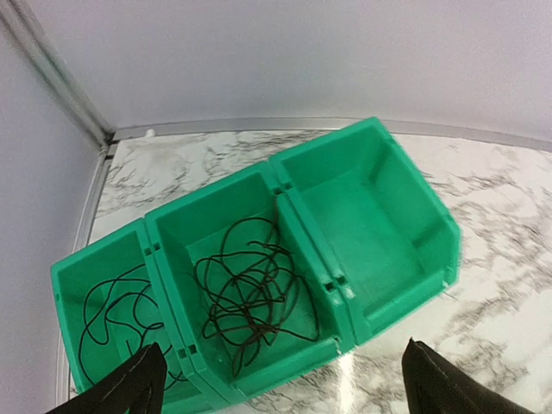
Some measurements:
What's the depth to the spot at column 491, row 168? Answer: approx. 33.0 centimetres
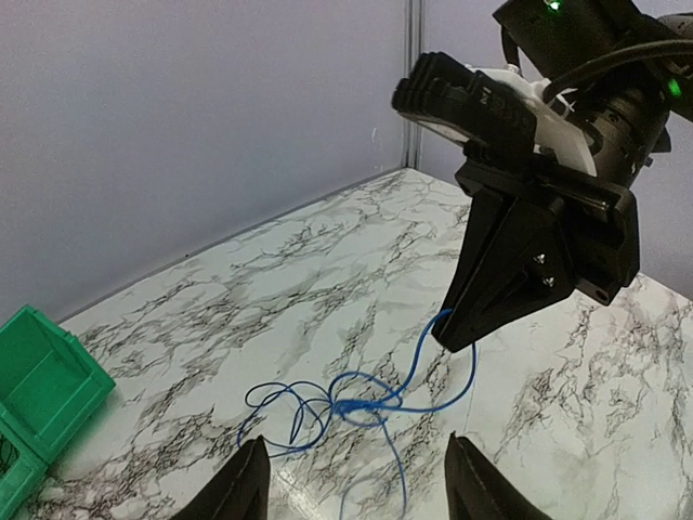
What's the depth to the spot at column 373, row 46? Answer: approx. 62.4 centimetres
